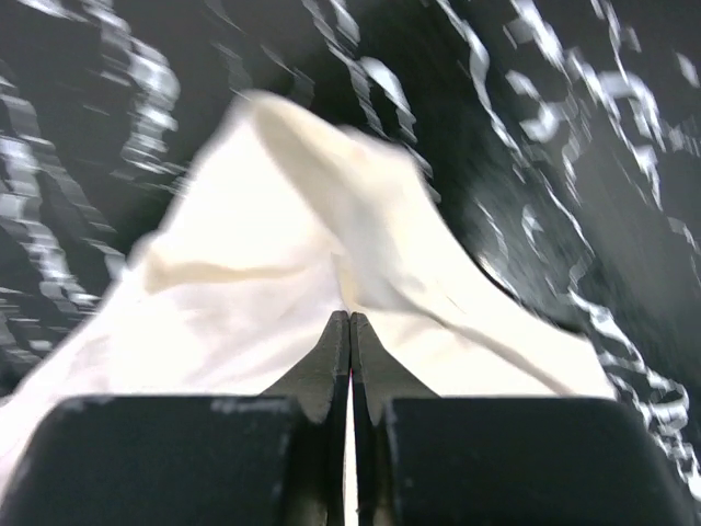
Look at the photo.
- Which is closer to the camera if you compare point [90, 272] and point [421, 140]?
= point [421, 140]
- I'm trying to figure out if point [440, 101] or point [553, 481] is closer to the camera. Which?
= point [553, 481]
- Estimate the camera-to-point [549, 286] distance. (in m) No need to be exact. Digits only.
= 0.22
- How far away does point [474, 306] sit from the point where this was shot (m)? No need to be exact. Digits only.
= 0.22
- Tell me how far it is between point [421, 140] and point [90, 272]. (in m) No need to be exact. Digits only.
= 0.22
